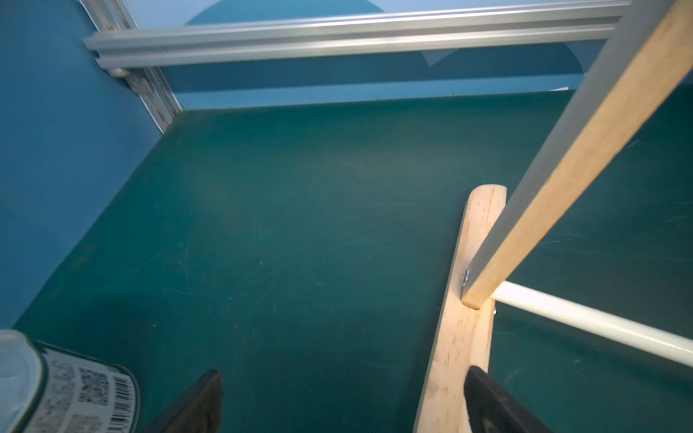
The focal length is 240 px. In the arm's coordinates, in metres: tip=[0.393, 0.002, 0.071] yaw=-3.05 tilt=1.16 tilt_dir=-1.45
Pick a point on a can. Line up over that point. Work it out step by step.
Can: pixel (75, 390)
Spot straight below the gripper: (348, 395)
Offset right in the picture: about -0.131 m
Offset up in the picture: about -0.003 m
Picture right, in the arm's axes = (cos(yaw), sin(yaw)) = (cos(-3.05), sin(-3.05)) = (-0.996, -0.091)
Picture up, in the arm's axes = (-sin(yaw), cos(yaw)) = (0.091, -0.996)
Move = offset right * picture right + offset up * picture up = -0.131 * (-0.996, -0.091) + (-0.003) * (0.091, -0.996) = (0.130, 0.015) m
New position = tip + move = (0.393, 0.002) + (0.130, 0.015) = (0.523, 0.017) m
Distance to move = sqrt(0.130^2 + 0.015^2) = 0.131 m
Lined up to begin with (within 0.02 m)? 0.131 >= 0.02, so no
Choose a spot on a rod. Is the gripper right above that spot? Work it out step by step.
Rod: pixel (600, 326)
Spot straight below the gripper: (348, 395)
Offset right in the picture: about 0.141 m
Offset up in the picture: about 0.025 m
Picture right, in the arm's axes = (cos(yaw), sin(yaw)) = (cos(-3.05), sin(-3.05)) = (-0.996, -0.091)
Picture up, in the arm's axes = (-sin(yaw), cos(yaw)) = (0.091, -0.996)
Move = offset right * picture right + offset up * picture up = 0.141 * (-0.996, -0.091) + 0.025 * (0.091, -0.996) = (-0.138, -0.038) m
New position = tip + move = (0.393, 0.002) + (-0.138, -0.038) = (0.255, -0.036) m
Distance to move = sqrt((-0.138)^2 + (-0.038)^2) = 0.143 m
Lined up (within 0.02 m)? 0.143 >= 0.02, so no
